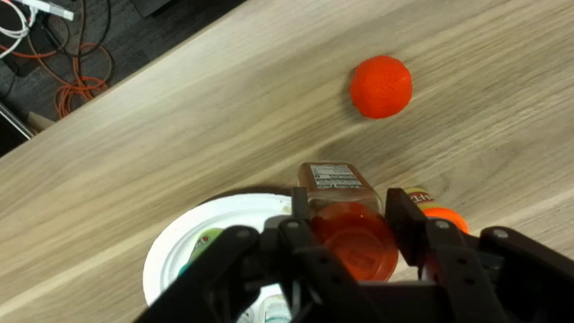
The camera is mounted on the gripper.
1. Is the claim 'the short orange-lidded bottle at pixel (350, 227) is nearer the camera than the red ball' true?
Yes.
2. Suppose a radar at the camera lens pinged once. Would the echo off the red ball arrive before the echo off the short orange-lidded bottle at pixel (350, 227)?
No.
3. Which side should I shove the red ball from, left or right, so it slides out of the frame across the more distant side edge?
Right.
